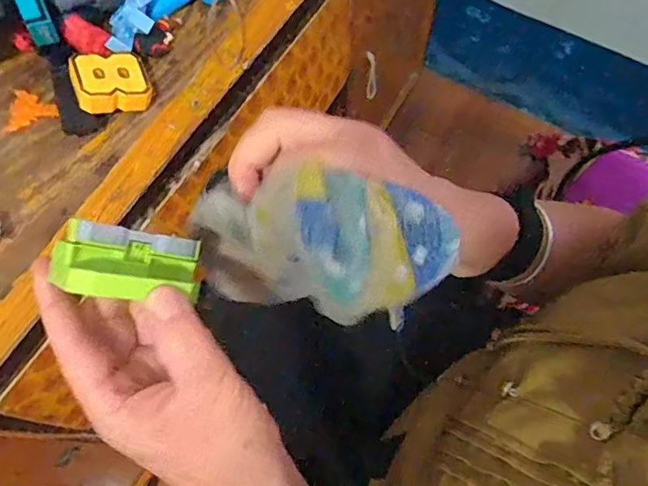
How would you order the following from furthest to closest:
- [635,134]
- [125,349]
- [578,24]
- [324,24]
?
[635,134]
[578,24]
[324,24]
[125,349]

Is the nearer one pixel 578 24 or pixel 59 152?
pixel 59 152

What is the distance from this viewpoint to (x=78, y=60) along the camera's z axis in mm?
436

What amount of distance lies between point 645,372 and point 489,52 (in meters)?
1.308

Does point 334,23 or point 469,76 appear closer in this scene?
point 334,23

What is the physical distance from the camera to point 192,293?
0.233 meters

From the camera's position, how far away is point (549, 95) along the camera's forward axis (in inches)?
55.75

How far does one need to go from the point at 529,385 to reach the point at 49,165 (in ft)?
1.356

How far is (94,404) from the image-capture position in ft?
0.749

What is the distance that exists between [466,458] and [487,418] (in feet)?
0.093

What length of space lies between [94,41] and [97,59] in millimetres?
25

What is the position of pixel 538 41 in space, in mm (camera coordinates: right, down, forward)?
(551, -518, 1298)

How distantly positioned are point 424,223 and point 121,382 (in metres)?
0.163

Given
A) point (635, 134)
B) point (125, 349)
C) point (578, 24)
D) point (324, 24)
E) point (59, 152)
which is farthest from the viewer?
point (635, 134)

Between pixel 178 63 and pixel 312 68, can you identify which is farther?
pixel 312 68

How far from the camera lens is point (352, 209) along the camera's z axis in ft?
0.718

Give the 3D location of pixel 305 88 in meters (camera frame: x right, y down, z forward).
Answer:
(-0.023, -0.186, 0.609)

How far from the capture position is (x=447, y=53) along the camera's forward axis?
1425mm

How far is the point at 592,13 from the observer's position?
1175 millimetres

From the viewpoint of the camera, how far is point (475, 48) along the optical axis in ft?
4.543

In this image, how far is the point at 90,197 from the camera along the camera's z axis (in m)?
0.427

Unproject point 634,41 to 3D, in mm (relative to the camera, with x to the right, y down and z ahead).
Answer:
(735, -477, 1196)

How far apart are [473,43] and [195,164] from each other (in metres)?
1.145
